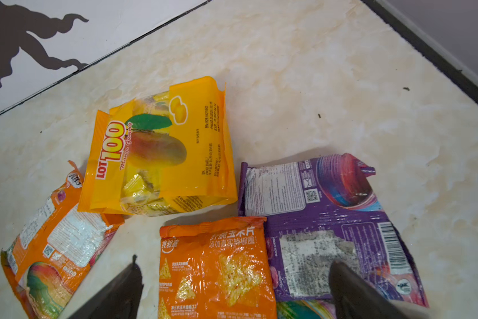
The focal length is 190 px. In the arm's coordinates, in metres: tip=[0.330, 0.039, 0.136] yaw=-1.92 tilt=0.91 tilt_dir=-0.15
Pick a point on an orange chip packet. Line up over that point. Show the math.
Orange chip packet: at (216, 296)
Where the gripper would land: (256, 262)
Gap right in the image ≈ -0.040 m
Gap up in the image ≈ -0.027 m
Image right, in the arm's axes = (cos(yaw), sin(yaw)) = (cos(-1.92), sin(-1.92)) = (-0.342, -0.940)
Image up, in the arm's axes = (-sin(yaw), cos(yaw)) = (0.940, -0.342)
Move = gap right × image right + gap up × image up = -0.040 × (-0.342, -0.940) + (-0.027) × (0.940, -0.342) = (-0.012, 0.047) m
Goal = tip + move = (0.330, 0.039) + (-0.012, 0.047) = (0.318, 0.086) m
Distance to move = √((-0.012)² + 0.047²) = 0.049 m
Lined up to begin with (within 0.02 m)? 0.049 ≥ 0.02, so no
